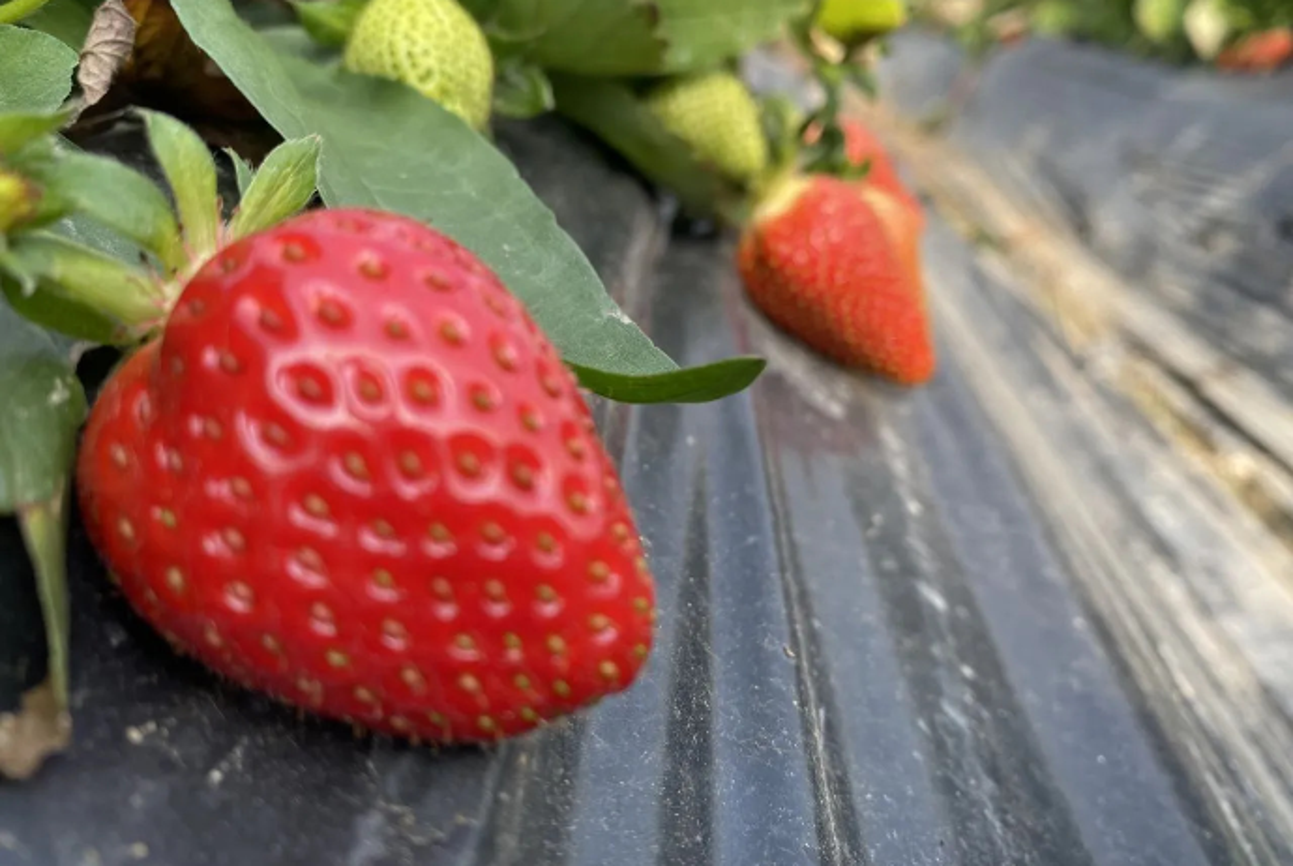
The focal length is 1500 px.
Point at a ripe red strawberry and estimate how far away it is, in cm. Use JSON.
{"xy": [371, 486], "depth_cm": 11.2}
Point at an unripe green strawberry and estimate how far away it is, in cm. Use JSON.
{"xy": [714, 122], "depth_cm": 25.3}
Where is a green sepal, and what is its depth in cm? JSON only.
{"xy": [188, 182], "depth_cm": 12.0}
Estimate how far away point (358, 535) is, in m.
0.113
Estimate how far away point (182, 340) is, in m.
0.113
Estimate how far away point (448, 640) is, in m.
0.116
